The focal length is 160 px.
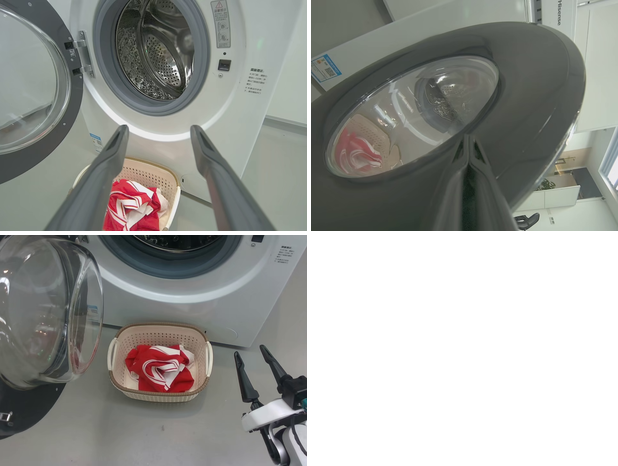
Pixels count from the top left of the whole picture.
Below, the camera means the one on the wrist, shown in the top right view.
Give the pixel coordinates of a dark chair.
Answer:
[526, 220]

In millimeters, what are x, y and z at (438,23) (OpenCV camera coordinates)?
(-62, -222, 394)

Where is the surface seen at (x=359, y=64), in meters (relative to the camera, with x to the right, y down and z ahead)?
(-0.276, -0.133, 0.427)

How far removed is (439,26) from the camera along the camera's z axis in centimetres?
39.7

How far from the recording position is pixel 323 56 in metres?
0.415

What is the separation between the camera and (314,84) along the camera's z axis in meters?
0.445

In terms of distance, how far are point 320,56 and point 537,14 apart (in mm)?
560

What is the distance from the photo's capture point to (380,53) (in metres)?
0.417

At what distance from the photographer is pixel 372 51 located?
0.413 m

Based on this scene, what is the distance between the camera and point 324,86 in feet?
1.472

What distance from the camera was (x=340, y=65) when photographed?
1.391 ft

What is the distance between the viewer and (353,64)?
0.425m

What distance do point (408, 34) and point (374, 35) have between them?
8.1cm
